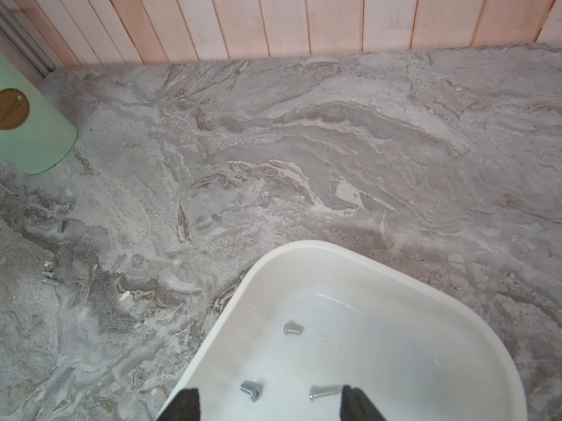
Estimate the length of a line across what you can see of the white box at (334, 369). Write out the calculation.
Physical size ~ 18.6 cm
Edges: (185, 369), (516, 369)
Size in pixels = 516 - 185 = 331 px
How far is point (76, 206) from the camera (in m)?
0.401
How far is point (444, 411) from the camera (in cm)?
19.5
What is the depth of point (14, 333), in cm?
32.5
